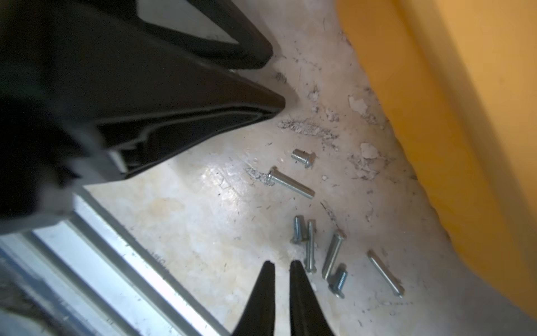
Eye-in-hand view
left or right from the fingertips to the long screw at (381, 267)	right
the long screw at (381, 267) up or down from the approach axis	down
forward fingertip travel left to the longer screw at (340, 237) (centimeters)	2.9
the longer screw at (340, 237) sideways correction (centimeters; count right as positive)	4.5
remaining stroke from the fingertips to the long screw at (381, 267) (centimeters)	2.4
